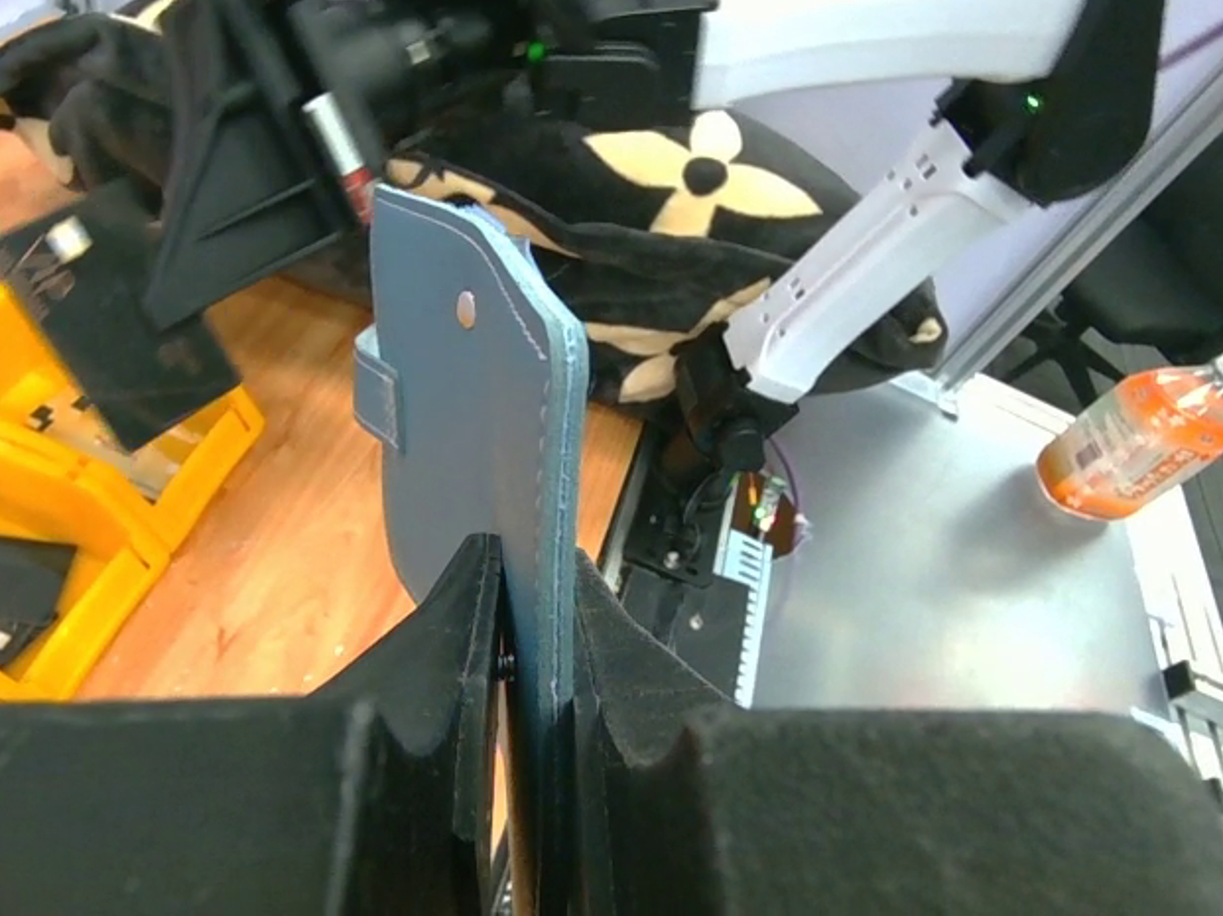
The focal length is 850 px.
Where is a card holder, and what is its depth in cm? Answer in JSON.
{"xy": [477, 414], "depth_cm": 12.9}
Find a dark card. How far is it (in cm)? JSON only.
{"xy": [113, 335], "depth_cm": 30.4}
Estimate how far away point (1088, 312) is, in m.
2.070
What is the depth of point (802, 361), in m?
0.563
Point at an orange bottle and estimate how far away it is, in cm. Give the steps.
Position in the image: (1137, 444)
Edges: (1123, 380), (1189, 479)
Size in the image = sqrt((1189 - 1123)^2 + (479 - 380)^2) = 119 px
Real size: about 10.6 cm
Depth = focal length * real size / size in the image = 850 * 10.6 / 119 = 75.7 cm
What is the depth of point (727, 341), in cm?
59.7
